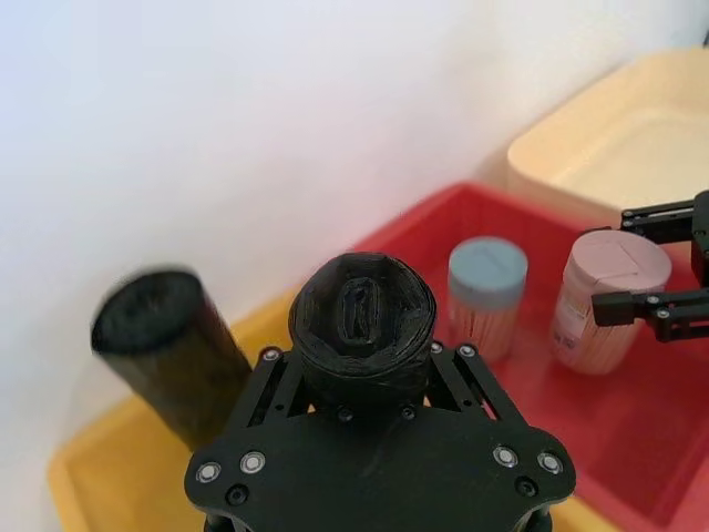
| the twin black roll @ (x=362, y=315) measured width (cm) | 3.9 |
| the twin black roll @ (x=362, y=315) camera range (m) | 0.120 |
